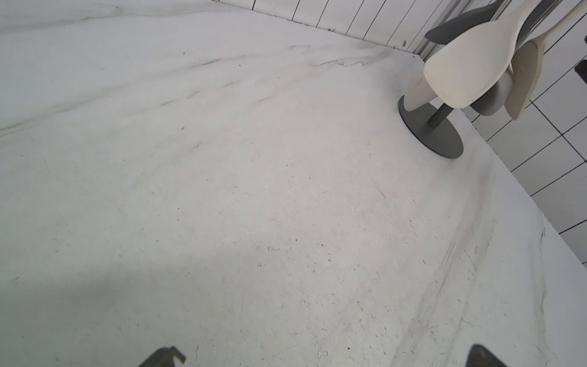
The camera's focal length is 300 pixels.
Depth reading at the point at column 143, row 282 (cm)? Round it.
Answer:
About 20 cm.
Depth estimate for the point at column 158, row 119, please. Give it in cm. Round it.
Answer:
About 28 cm.
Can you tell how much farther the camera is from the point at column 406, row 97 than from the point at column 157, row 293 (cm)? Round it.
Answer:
About 30 cm.
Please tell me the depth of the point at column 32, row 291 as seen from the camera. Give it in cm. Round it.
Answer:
About 17 cm.
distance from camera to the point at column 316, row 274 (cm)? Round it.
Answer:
About 26 cm.
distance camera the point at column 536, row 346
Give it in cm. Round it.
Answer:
About 32 cm.
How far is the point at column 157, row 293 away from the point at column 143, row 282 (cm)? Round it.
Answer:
About 1 cm.
